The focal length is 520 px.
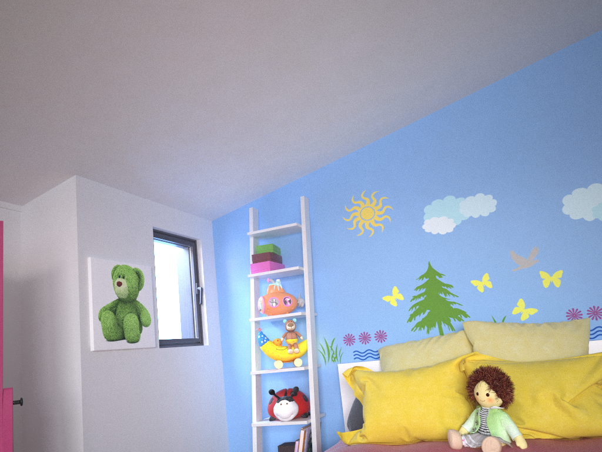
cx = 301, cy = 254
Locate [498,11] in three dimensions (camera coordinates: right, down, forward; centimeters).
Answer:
(89, -109, 234)

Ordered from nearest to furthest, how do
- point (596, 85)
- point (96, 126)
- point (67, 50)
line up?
point (67, 50) → point (96, 126) → point (596, 85)

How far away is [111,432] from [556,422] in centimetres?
193

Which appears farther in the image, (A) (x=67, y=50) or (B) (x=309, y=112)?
(B) (x=309, y=112)

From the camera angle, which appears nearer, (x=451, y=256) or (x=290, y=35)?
(x=290, y=35)

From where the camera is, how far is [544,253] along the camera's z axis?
9.09 ft

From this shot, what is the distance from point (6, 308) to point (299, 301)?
155 cm

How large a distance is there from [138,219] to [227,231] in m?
0.78

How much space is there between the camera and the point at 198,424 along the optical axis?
307 cm

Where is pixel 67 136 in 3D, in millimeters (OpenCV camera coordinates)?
(-983, -497, 2196)

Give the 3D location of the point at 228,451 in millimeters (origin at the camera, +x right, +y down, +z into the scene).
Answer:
(-461, 1255, 3330)

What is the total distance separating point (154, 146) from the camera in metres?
2.48

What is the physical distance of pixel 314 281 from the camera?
3.25m

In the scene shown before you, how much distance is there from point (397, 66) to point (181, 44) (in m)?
1.08

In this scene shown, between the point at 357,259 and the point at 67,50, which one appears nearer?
the point at 67,50

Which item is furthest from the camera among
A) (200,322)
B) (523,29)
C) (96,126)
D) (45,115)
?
(200,322)

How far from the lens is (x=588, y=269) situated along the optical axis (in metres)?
2.68

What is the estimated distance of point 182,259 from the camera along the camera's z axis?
330 centimetres

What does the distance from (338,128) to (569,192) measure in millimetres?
1278

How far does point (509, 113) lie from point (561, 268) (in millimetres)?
911

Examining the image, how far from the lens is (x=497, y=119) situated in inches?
116

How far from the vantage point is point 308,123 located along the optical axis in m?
2.74

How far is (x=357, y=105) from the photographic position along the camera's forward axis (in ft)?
8.96
